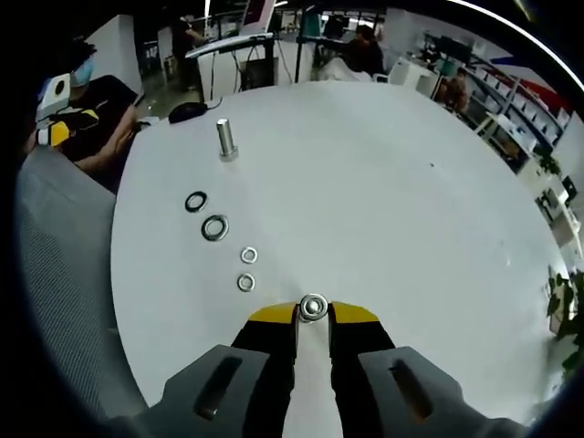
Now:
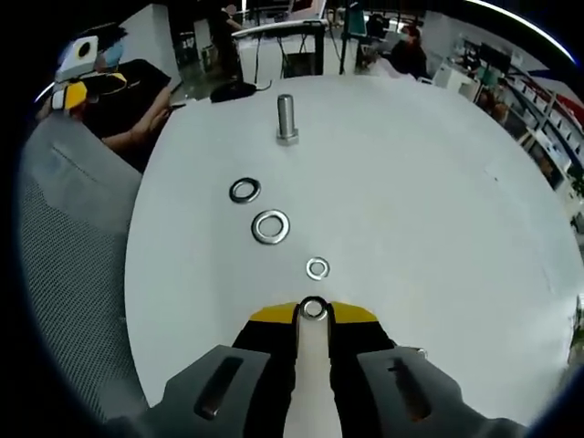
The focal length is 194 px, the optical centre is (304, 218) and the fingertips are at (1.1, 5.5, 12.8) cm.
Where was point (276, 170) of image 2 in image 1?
[221, 183]
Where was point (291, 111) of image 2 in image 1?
[229, 133]
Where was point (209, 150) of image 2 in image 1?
[168, 170]
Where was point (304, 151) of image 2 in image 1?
[246, 165]
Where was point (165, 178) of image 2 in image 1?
[135, 198]
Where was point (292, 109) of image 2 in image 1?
[229, 131]
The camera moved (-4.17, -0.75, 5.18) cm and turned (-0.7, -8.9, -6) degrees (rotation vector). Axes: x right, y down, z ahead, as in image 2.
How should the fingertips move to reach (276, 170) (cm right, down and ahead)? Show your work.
In image 1: (221, 183)
Lens distortion: too large to triangulate
Estimated depth ≈ 22.3 cm
Right of the camera ≈ -3.4 cm
Down from the camera ≈ -5.7 cm
Offset = (right, down, depth) - fingertips = (-3.4, -5.7, 22.3) - (1.1, 5.5, 12.8) = (-4.5, -11.2, 9.5) cm
Between the fingers? no
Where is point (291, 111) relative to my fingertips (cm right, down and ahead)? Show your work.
In image 1: (229, 133)
Lens distortion: too large to triangulate
Estimated depth ≈ 21.3 cm
Right of the camera ≈ -1.6 cm
Down from the camera ≈ -13.2 cm
Offset = (right, down, depth) - fingertips = (-1.6, -13.2, 21.3) - (1.1, 5.5, 12.8) = (-2.7, -18.7, 8.5) cm
Between the fingers? no
